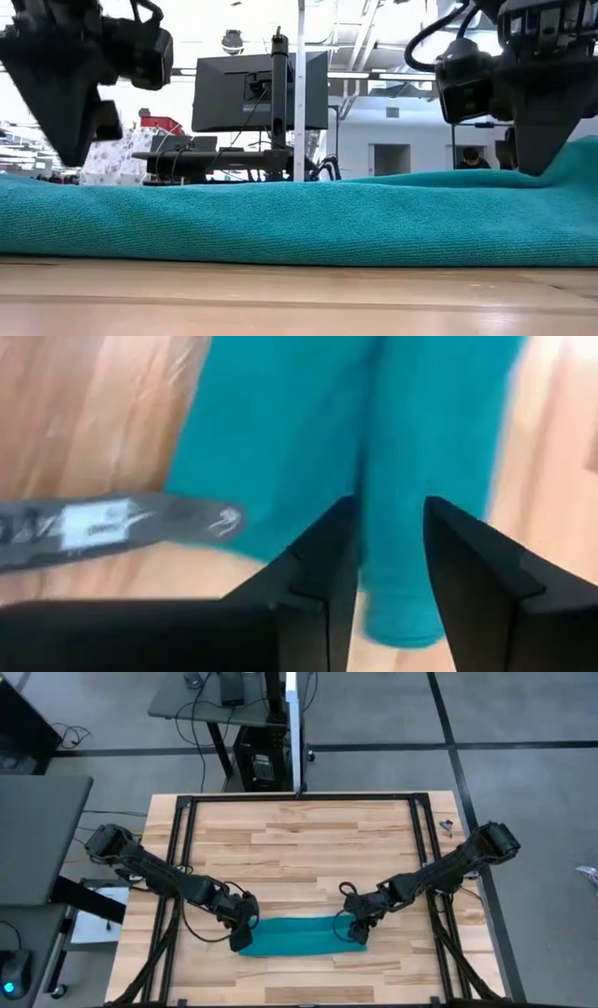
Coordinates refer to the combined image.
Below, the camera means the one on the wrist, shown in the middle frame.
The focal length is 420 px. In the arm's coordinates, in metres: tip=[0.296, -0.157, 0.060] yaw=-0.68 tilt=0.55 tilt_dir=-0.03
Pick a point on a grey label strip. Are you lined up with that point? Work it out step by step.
Grey label strip: pixel (84, 524)
Going straight down, the gripper lands at: (315, 492)
Gap right in the picture ≈ -0.075 m
Gap up in the picture ≈ -0.001 m
Picture right, in the arm's axes = (cos(yaw), sin(yaw)) = (cos(-0.68), sin(-0.68)) = (0.778, -0.629)
Picture up, in the arm's axes = (-sin(yaw), cos(yaw)) = (0.629, 0.778)
Move = gap right * picture right + gap up * picture up = -0.075 * (0.778, -0.629) + (-0.001) * (0.629, 0.778) = (-0.059, 0.046) m
New position = tip + move = (0.296, -0.157) + (-0.059, 0.046) = (0.237, -0.111) m
Length of the move = sqrt((-0.059)^2 + 0.046^2) = 0.075 m
Lined up (within 0.02 m)? 0.075 >= 0.02, so no
